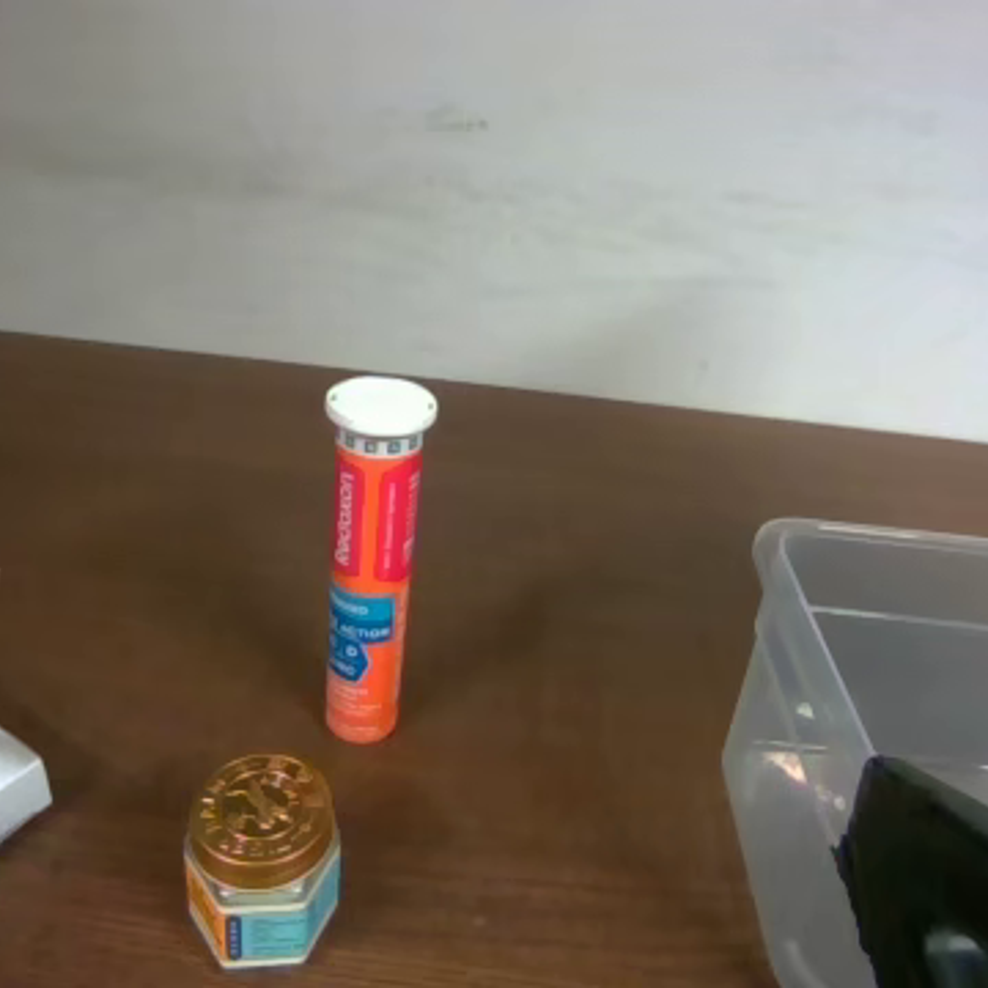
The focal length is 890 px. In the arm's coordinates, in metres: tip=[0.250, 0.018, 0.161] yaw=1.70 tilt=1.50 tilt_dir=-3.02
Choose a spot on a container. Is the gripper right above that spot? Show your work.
Container: pixel (377, 407)
Going straight down, the gripper lands: below the image
Gap right in the image ≈ -0.012 m
Gap up in the image ≈ 0.188 m
Image right, in the arm's axes = (cos(yaw), sin(yaw)) = (cos(1.70), sin(1.70)) = (-0.129, 0.992)
Image up, in the arm's axes = (-sin(yaw), cos(yaw)) = (-0.992, -0.129)
Move = gap right * image right + gap up * image up = -0.012 * (-0.129, 0.992) + 0.188 * (-0.992, -0.129) = (-0.185, -0.036) m
New position = tip + move = (0.250, 0.018) + (-0.185, -0.036) = (0.065, -0.018) m
Distance to move = sqrt((-0.185)^2 + (-0.036)^2) = 0.188 m
Lined up (within 0.02 m)? 0.188 >= 0.02, so no
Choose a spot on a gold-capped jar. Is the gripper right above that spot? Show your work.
Gold-capped jar: pixel (262, 827)
Going straight down, the gripper lands: below the image
Gap right in the image ≈ -0.033 m
Gap up in the image ≈ 0.095 m
Image right, in the arm's axes = (cos(yaw), sin(yaw)) = (cos(1.70), sin(1.70)) = (-0.129, 0.992)
Image up, in the arm's axes = (-sin(yaw), cos(yaw)) = (-0.992, -0.129)
Move = gap right * image right + gap up * image up = -0.033 * (-0.129, 0.992) + 0.095 * (-0.992, -0.129) = (-0.090, -0.045) m
New position = tip + move = (0.250, 0.018) + (-0.090, -0.045) = (0.160, -0.027) m
Distance to move = sqrt((-0.090)^2 + (-0.045)^2) = 0.101 m
Lined up (within 0.02 m)? 0.101 >= 0.02, so no
